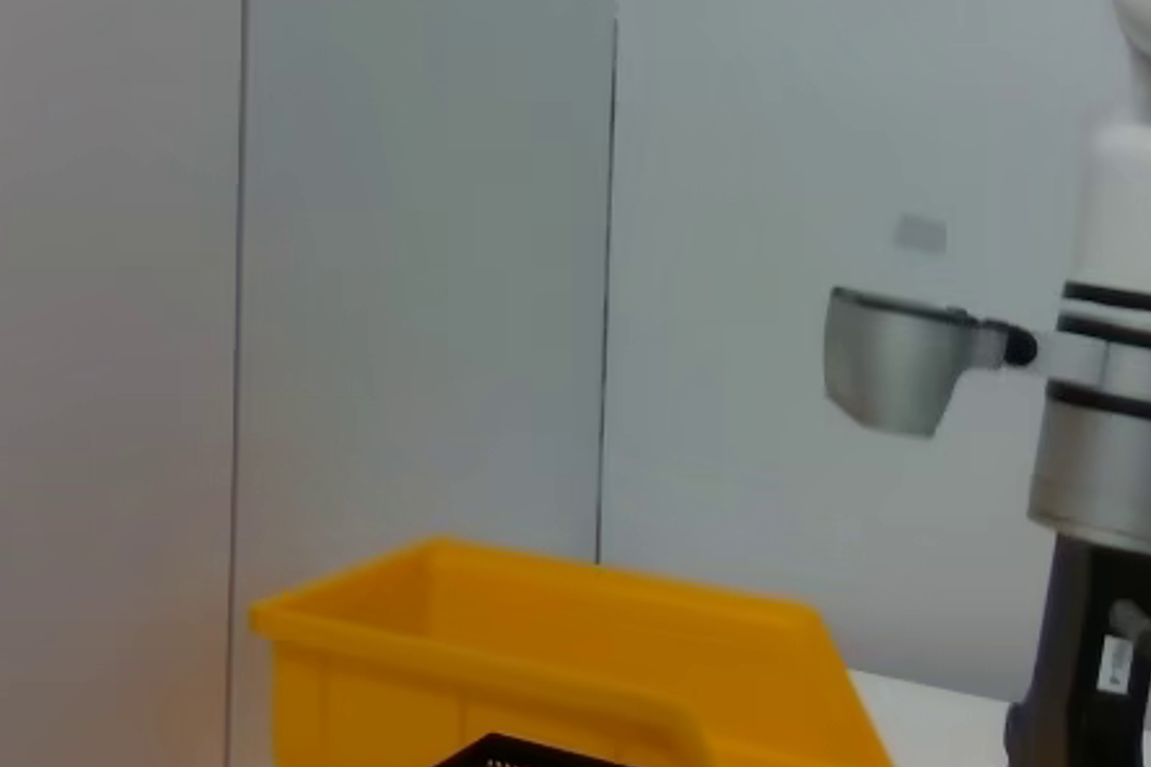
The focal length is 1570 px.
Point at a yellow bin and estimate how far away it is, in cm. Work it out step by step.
Location: (364, 680)
Edge pixels: (276, 693), (854, 693)
Apparent size = 854 - 276 = 578 px
Real size: about 22.9 cm
Depth = focal length * real size / apparent size = 1570 * 22.9 / 578 = 62.2 cm
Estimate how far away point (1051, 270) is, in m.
0.940
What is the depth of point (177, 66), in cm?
64.2
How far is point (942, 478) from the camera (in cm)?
97.1
